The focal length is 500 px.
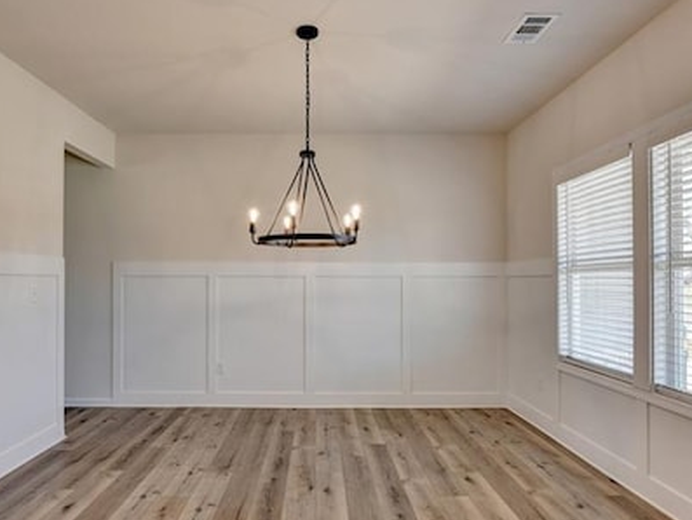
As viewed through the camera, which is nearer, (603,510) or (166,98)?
(603,510)

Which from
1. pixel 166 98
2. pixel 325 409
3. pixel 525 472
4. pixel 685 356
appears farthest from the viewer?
pixel 325 409

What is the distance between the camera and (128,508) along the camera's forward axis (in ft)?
8.92

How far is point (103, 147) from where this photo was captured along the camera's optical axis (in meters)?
4.80

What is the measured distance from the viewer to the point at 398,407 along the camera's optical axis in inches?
200

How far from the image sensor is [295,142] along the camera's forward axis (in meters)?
5.16

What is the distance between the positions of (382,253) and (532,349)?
5.53 feet

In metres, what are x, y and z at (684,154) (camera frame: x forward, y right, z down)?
(2.85, 1.81, -0.56)

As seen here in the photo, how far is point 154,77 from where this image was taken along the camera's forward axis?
12.0ft

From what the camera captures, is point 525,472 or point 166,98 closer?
point 525,472

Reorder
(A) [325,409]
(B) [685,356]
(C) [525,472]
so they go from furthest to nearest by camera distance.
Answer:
(A) [325,409], (C) [525,472], (B) [685,356]

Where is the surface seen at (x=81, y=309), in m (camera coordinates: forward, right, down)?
(4.99, -2.74, 0.52)

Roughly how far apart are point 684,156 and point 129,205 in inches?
182

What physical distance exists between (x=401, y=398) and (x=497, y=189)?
7.79 ft

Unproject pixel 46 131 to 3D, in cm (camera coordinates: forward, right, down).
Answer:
(380, -234, -99)

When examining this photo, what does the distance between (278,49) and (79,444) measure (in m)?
3.31

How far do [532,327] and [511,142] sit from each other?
187 centimetres

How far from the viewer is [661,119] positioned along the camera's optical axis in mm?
2964

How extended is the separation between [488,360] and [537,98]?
2.55m

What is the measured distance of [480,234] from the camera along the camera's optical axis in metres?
5.29

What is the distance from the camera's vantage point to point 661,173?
3.00 meters

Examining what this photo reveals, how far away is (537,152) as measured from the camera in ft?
15.1

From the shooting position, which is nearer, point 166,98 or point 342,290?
point 166,98
